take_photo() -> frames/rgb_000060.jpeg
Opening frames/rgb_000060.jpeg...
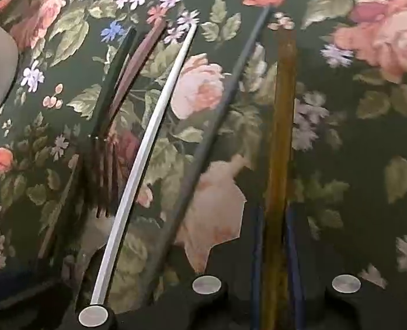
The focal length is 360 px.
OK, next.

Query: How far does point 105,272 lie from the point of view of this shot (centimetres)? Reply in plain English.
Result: Its depth is about 17.3 cm.
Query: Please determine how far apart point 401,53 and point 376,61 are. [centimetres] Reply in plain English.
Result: It's about 1.4 cm.
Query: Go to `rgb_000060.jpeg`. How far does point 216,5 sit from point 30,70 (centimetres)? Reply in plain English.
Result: I'd say 14.6 cm.
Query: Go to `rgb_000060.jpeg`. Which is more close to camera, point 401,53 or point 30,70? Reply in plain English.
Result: Point 401,53 is nearer.
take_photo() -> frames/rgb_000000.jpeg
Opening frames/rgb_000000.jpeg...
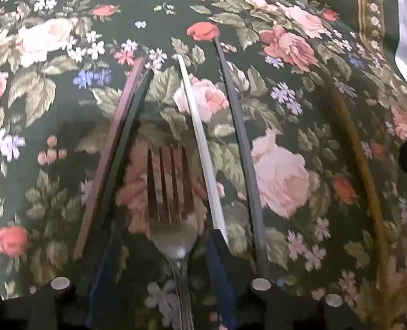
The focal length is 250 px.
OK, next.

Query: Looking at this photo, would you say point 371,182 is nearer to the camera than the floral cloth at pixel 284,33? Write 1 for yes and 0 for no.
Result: 1
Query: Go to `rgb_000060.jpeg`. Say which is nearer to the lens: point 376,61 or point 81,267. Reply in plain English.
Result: Point 376,61, I think.
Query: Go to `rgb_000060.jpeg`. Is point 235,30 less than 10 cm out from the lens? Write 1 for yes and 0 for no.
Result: 0
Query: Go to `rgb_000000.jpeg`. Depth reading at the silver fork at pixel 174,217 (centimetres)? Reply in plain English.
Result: The silver fork at pixel 174,217 sits about 13.0 cm away.
